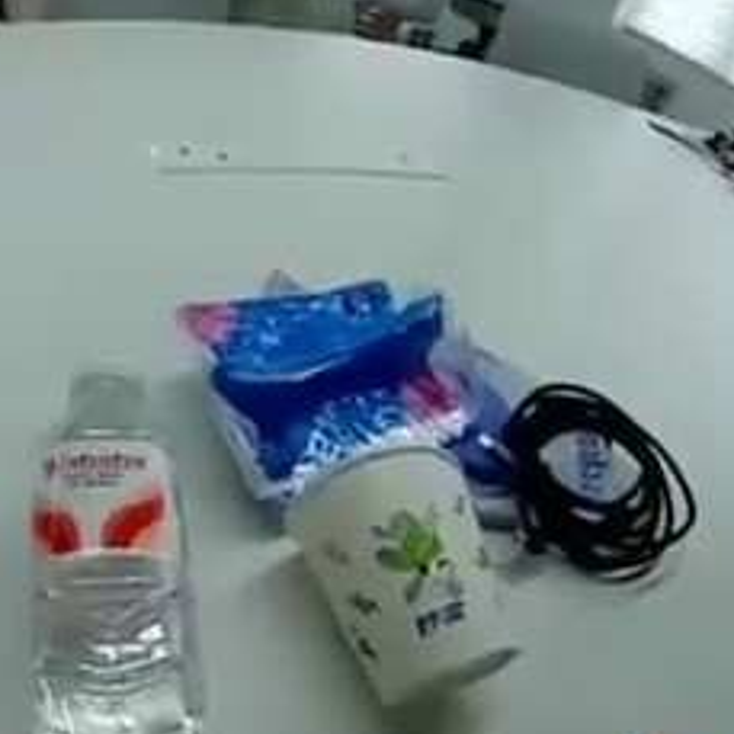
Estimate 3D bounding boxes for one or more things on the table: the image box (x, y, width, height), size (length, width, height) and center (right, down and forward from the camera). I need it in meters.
- white paper cup: [285, 449, 234, 259], [0.081, 0.058, 0.062], [0.007, 0.083, 0.231] m

